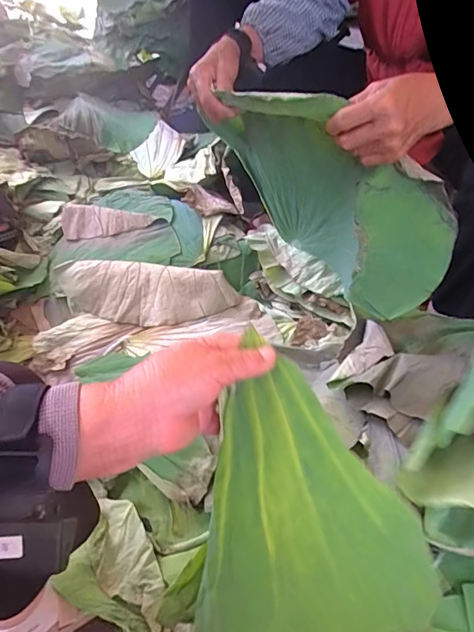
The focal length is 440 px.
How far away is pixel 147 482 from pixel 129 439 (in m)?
0.409

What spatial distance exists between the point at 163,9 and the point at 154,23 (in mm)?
45

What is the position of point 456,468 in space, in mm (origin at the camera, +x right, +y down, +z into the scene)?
(184, 128, 367)

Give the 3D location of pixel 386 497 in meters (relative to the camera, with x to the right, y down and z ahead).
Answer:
(0.111, 0.135, 0.326)

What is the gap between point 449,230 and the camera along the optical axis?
0.516m

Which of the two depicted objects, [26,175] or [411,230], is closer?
[411,230]

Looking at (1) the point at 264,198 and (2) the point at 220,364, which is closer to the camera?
(2) the point at 220,364

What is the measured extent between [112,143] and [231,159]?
42.1 centimetres

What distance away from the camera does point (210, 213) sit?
96.7 centimetres

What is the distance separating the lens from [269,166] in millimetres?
696

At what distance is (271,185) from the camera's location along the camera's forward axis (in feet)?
2.361

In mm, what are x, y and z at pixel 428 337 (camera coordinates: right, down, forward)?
(295, 32, 675)

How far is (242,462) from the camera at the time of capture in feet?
1.056

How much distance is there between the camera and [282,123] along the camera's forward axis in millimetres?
607

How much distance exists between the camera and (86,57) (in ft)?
4.699

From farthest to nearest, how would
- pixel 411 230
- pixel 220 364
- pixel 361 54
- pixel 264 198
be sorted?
1. pixel 361 54
2. pixel 264 198
3. pixel 411 230
4. pixel 220 364

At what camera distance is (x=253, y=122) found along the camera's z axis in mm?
662

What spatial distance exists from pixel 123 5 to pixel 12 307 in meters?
0.973

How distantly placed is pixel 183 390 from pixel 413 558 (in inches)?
8.87

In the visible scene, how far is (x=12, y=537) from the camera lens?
9.85 inches

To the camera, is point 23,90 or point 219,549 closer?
point 219,549

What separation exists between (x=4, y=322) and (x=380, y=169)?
745 millimetres

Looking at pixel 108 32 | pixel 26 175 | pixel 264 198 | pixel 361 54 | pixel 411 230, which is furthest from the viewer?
pixel 108 32
